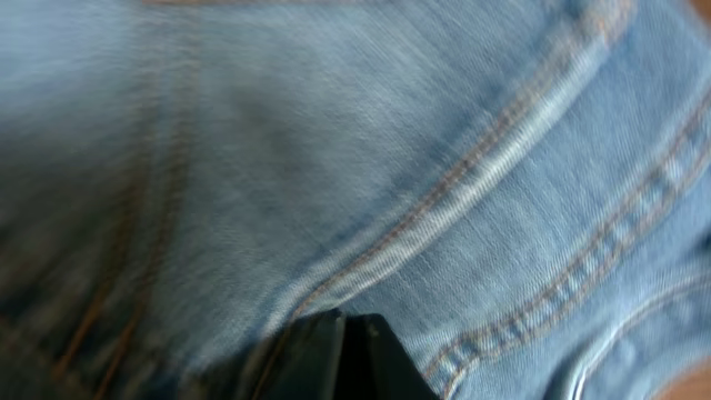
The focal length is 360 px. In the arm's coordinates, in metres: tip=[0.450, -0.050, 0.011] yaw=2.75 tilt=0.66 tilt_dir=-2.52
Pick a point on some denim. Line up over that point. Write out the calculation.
Denim: pixel (420, 161)
Going straight down, the gripper lands at: (323, 309)
Offset right in the image: about 0.035 m
Offset up in the image: about 0.052 m
Image right, in the arm's axes = (cos(yaw), sin(yaw)) = (cos(2.75), sin(2.75)) = (-0.924, 0.382)
Image up, in the arm's axes = (-sin(yaw), cos(yaw)) = (-0.382, -0.924)
Move = offset right * image right + offset up * image up = 0.035 * (-0.924, 0.382) + 0.052 * (-0.382, -0.924) = (-0.052, -0.035) m
New position = tip + move = (0.450, -0.050) + (-0.052, -0.035) = (0.398, -0.085) m
Length of the move = sqrt((-0.052)^2 + (-0.035)^2) = 0.063 m
Lined up to begin with (within 0.02 m)? 0.063 >= 0.02, so no
